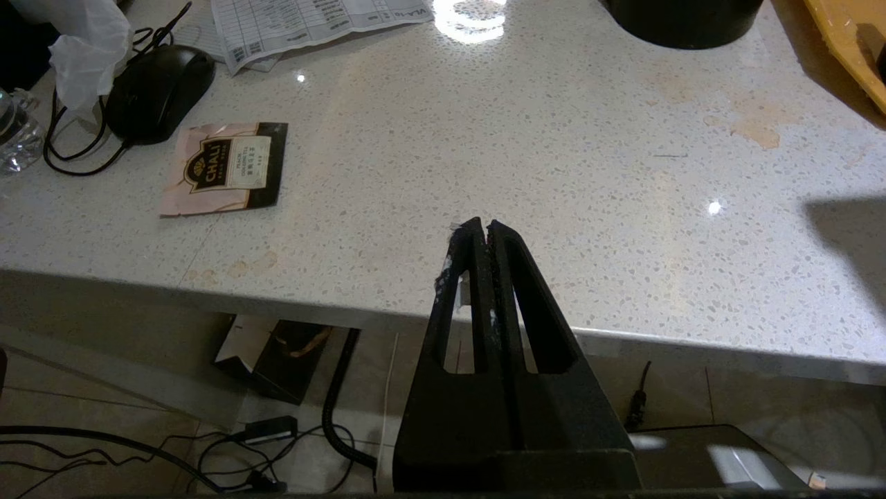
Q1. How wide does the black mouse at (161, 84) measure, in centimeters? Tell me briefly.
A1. A grasp on the black mouse at (161, 84) requires a jaw opening of about 7.2 cm.

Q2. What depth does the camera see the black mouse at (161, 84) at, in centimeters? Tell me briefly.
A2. Measured from the camera, the black mouse at (161, 84) is 40.9 cm away.

